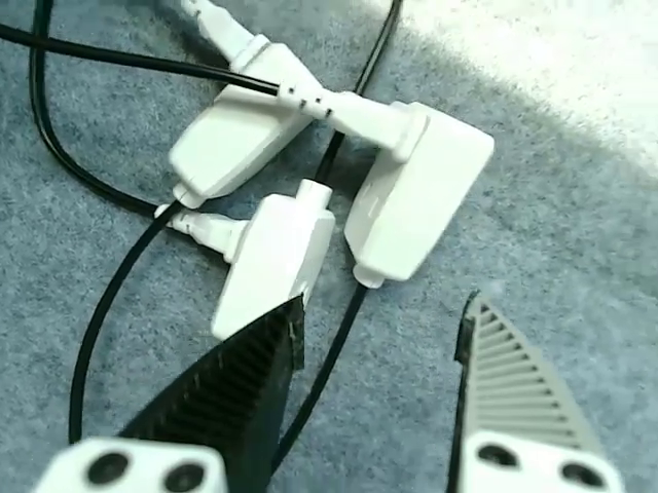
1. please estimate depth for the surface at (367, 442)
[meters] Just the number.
0.167
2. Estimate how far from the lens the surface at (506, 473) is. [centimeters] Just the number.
7.1
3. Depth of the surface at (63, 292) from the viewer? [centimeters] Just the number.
17.1
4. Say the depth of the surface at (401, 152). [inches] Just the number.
4.7
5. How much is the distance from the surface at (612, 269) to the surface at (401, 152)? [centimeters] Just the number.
8.5
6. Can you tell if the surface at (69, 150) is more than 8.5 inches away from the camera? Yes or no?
no
